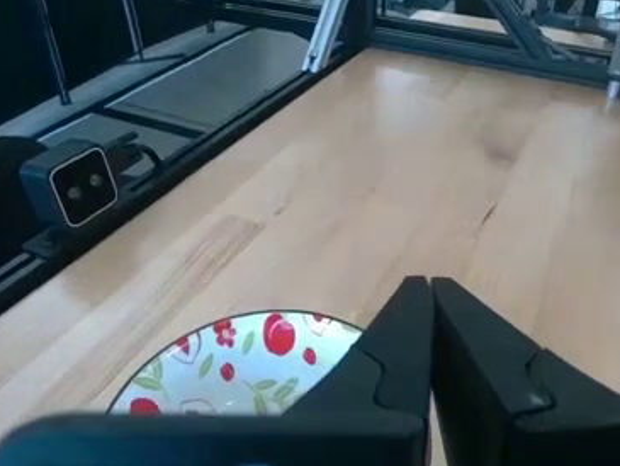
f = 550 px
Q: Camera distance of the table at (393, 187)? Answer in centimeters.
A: Roughly 45.4 cm.
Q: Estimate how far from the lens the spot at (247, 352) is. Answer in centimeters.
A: 26.8 cm from the camera.
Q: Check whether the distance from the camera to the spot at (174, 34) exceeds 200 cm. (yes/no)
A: Yes.
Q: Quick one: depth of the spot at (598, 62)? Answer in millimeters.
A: The camera is 596 mm from the spot at (598, 62).
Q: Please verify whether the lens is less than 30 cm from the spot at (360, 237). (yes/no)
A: No.
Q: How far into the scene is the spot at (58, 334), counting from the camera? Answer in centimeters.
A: The camera is 33.8 cm from the spot at (58, 334).
